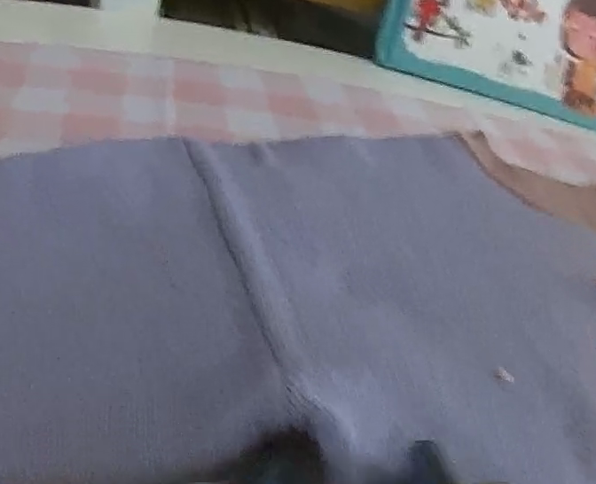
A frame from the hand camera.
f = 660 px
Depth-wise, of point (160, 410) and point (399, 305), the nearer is point (160, 410).
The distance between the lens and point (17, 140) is 10.4 inches.
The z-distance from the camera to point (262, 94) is 14.2 inches.
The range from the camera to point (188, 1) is 18.6 inches.
